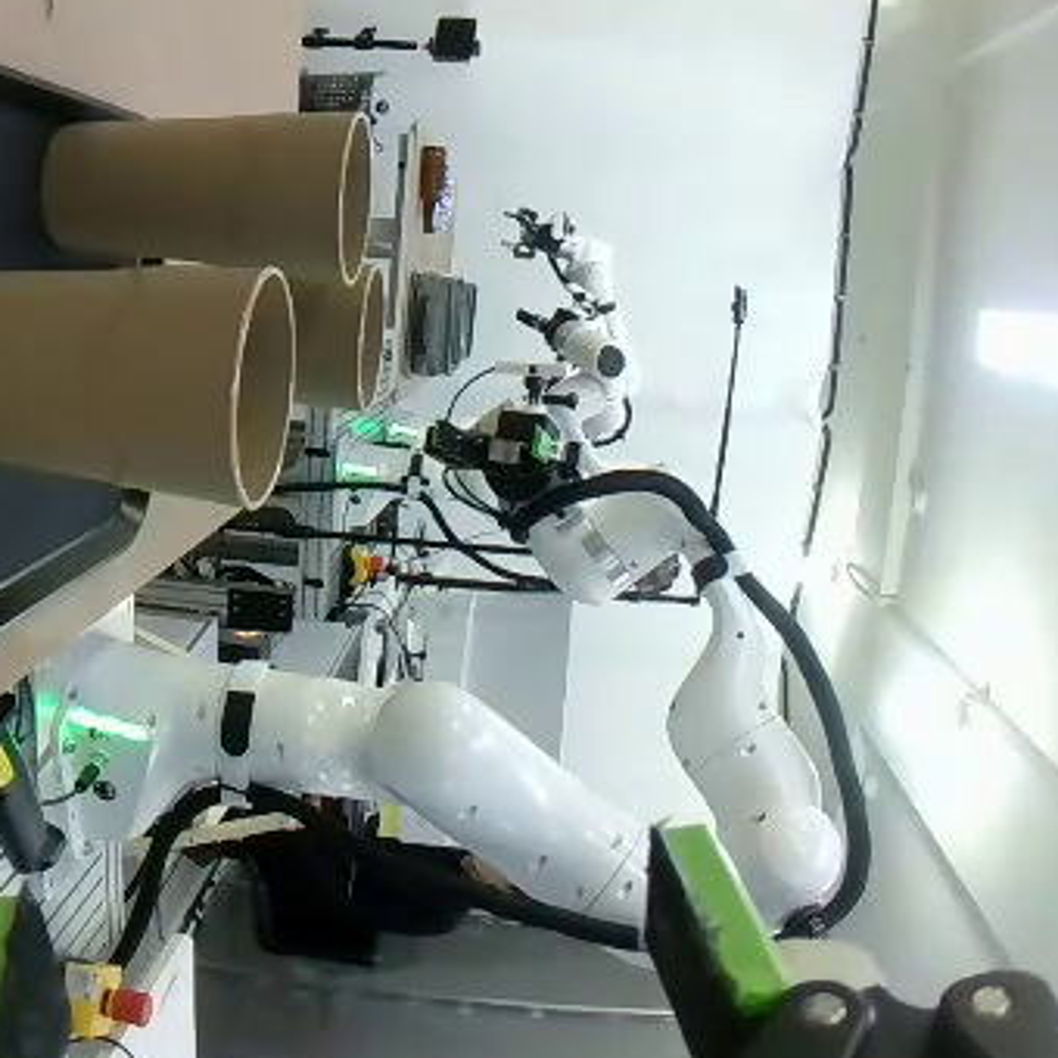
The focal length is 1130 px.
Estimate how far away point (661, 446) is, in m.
3.649
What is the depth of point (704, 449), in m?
3.650
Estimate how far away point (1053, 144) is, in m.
2.713
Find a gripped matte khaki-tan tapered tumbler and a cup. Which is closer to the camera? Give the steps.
Gripped matte khaki-tan tapered tumbler: at (144, 378), depth ~ 36.4 cm
Cup: at (337, 322), depth ~ 60.3 cm
Comparison: 36.4 < 60.3
Answer: gripped matte khaki-tan tapered tumbler
